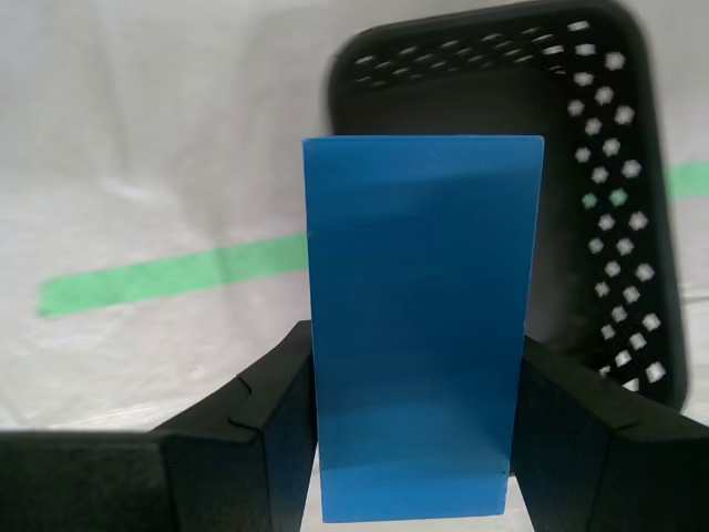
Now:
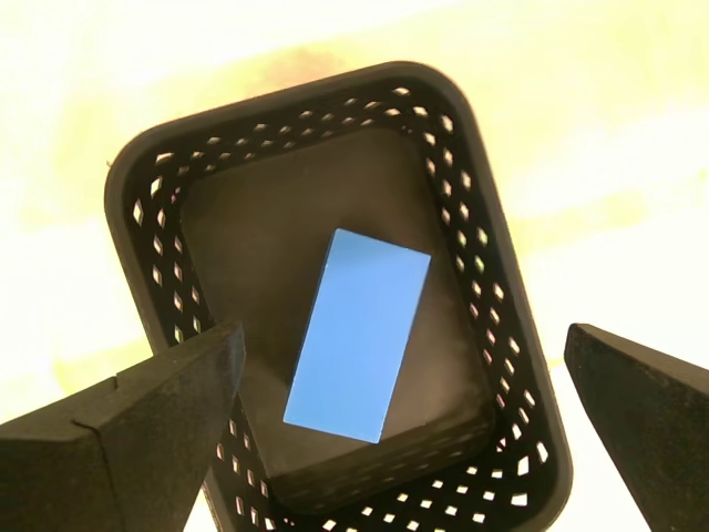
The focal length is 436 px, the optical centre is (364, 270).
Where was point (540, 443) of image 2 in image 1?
[654, 364]
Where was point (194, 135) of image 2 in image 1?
[397, 42]
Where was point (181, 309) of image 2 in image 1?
hidden
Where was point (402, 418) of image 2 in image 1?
hidden
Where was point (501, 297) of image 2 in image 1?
[638, 227]
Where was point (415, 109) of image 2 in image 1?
[580, 47]
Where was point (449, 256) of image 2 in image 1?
[573, 192]
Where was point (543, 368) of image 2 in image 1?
[676, 292]
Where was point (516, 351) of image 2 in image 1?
[645, 278]
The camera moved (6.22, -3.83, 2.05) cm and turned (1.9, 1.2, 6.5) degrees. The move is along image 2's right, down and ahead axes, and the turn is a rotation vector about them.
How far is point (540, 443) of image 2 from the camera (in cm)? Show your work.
In image 1: (654, 364)
Lens distortion: small
With the camera's turn undone = (654, 364) rotated by (-1.9, -1.2, -6.5) degrees = (652, 345)
Parallax in x = 652 − 540 = 112 px
Pixels from centre = 652 − 364 = 288 px
Depth = (focal length × move right − pixels from centre × move ahead) / parallax = (436 × 6.22 − 288 × 2.05) / 112 = (2711.92 − 590.4) / 112 = 2121.52 / 112 = 18.9 cm
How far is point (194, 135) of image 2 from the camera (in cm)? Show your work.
In image 1: (397, 42)
Lens distortion: small
With the camera's turn undone = (397, 42) rotated by (-1.9, -1.2, -6.5) degrees = (363, 59)
Parallax in x = 363 − 194 = 169 px
Pixels from centre = 363 − 364 = -1 px
Depth = (focal length × move right − pixels from centre × move ahead) / parallax = (436 × 6.22 − (-1) × 2.05) / 169 = (2711.92 − (-2.05)) / 169 = 2713.97 / 169 = 16.1 cm
